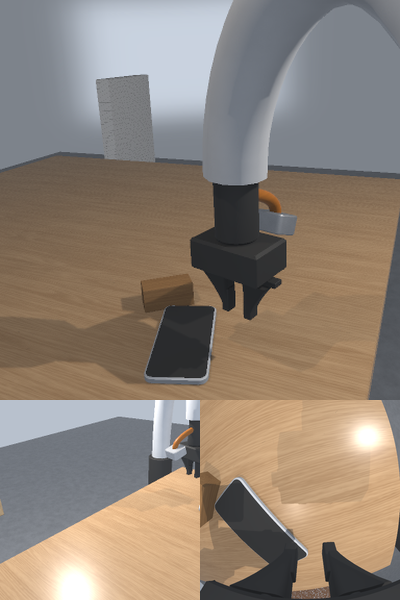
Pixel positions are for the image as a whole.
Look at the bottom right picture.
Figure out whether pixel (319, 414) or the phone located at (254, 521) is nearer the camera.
pixel (319, 414)
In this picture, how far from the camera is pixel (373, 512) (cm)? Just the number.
13.8
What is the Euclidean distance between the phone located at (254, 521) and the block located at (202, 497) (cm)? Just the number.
7.6
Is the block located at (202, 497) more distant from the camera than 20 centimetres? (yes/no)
No.
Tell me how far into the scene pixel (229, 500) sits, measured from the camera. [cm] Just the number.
13.4
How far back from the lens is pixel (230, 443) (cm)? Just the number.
11.8
